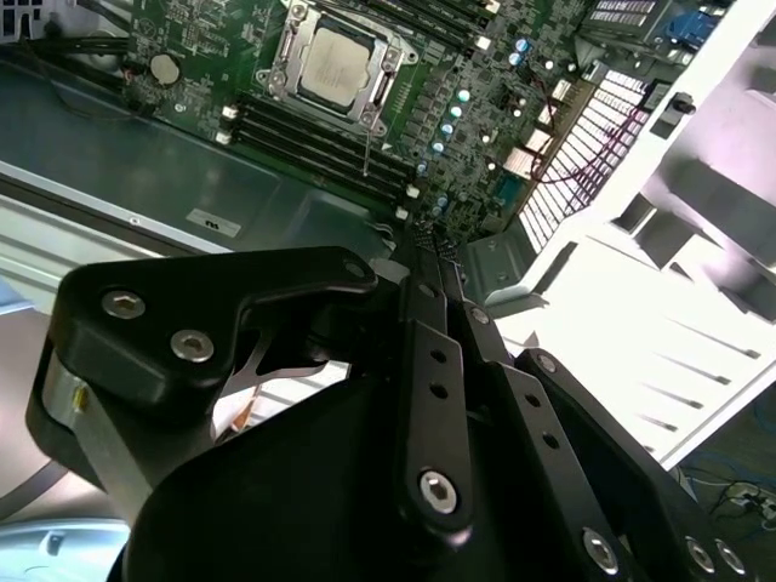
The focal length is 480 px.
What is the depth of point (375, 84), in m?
0.34
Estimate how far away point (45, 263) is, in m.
0.47
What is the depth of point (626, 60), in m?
0.28
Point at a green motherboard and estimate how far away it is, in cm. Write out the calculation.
Location: (454, 96)
Opposite edges: (163, 120), (537, 120)
Size in pixels = 537 − 163 = 374 px
Actual size ≈ 28.4 cm
Distance = focal length × actual size / size in pixels = 480 × 28.4 / 374 = 36.4 cm
